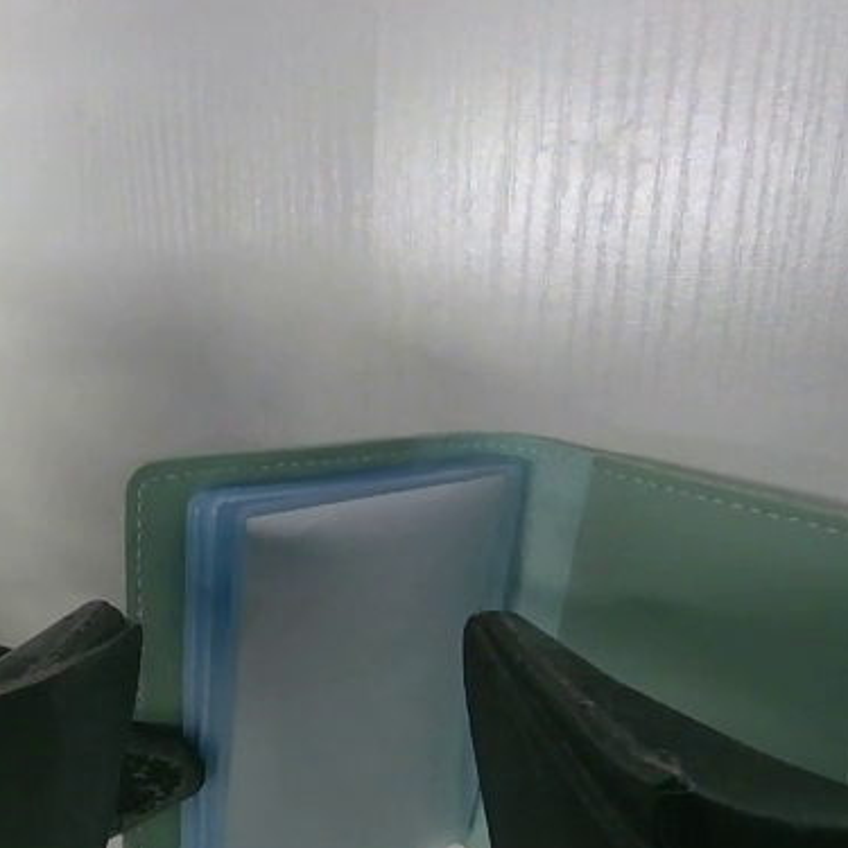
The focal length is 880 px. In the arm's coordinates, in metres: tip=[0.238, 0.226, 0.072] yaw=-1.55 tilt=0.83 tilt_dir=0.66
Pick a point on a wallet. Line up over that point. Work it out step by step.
Wallet: pixel (306, 582)
Going straight down, the gripper lands at: (371, 602)
Offset right in the picture: about -0.008 m
Offset up in the picture: about 0.005 m
Picture right, in the arm's axes = (cos(yaw), sin(yaw)) = (cos(-1.55), sin(-1.55)) = (0.021, -1.000)
Picture up, in the arm's axes = (-sin(yaw), cos(yaw)) = (1.000, 0.021)
Move = offset right * picture right + offset up * picture up = -0.008 * (0.021, -1.000) + 0.005 * (1.000, 0.021) = (0.005, 0.008) m
Goal = tip + move = (0.238, 0.226) + (0.005, 0.008) = (0.243, 0.234) m
Distance to move = sqrt(0.005^2 + 0.008^2) = 0.009 m
Lined up before moving (within 0.02 m)? 0.009 < 0.02, so yes
